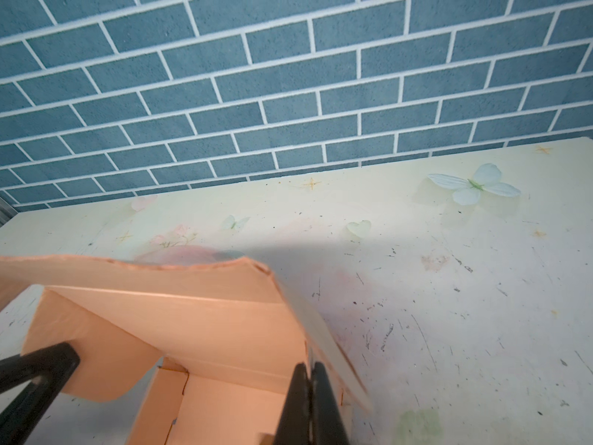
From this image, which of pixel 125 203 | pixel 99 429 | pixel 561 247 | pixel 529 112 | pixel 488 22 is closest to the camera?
pixel 99 429

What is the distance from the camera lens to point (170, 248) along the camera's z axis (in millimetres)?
397

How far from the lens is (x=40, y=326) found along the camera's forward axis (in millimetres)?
132

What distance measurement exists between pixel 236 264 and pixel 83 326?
13.0cm

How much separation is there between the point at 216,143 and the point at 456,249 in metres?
0.409

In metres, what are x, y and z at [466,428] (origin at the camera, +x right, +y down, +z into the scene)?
(0.130, 0.147, 0.179)

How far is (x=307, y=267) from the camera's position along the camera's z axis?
0.318m

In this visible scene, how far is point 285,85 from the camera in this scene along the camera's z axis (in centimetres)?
39.4

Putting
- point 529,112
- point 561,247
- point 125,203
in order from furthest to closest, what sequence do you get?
point 125,203
point 529,112
point 561,247

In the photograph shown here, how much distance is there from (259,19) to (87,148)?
1.272 ft

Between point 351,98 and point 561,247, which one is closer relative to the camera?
point 561,247

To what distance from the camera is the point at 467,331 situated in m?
0.228

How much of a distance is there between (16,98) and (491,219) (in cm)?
74.5

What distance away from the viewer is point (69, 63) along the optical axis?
400mm

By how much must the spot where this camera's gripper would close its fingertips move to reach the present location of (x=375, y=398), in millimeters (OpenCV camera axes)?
(64, 86, 113)

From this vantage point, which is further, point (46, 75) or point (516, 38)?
point (46, 75)

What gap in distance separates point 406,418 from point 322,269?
16.1 centimetres

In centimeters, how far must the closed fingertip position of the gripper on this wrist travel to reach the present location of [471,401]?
18.7

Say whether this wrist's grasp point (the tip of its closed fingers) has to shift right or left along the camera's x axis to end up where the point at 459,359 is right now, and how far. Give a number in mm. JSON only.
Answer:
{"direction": "right", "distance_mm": 142}

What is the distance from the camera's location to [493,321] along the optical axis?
229 millimetres

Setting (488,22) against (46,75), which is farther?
(46,75)

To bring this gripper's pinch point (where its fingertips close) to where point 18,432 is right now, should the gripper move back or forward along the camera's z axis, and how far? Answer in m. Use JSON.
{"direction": "forward", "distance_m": 0.026}

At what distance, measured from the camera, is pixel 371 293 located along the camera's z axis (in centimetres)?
27.4

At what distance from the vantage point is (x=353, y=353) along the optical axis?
9.20 inches

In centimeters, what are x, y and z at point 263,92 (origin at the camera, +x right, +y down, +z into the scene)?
(-5.0, -18.9, 40.4)

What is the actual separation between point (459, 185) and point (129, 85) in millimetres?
531

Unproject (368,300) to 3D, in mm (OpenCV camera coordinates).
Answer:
(80, 81, 269)
